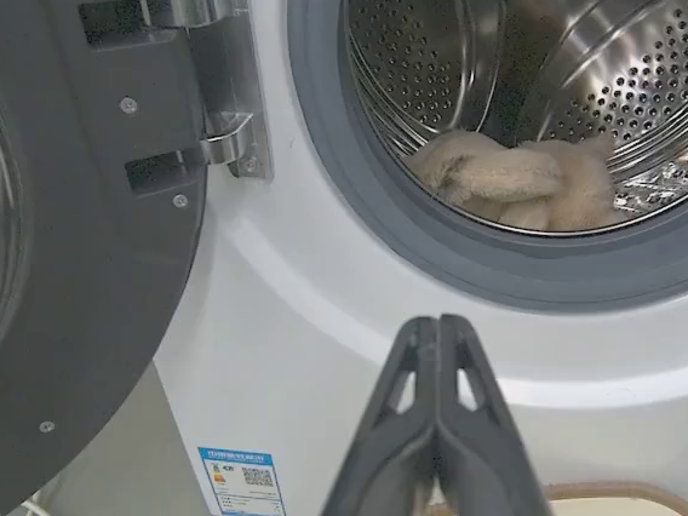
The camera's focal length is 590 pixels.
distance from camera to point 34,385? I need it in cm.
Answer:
37.9 cm
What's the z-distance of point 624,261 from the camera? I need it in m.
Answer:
0.419 m
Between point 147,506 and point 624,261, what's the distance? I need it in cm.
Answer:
58.3 cm
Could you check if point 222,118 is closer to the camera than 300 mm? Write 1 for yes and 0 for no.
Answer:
0
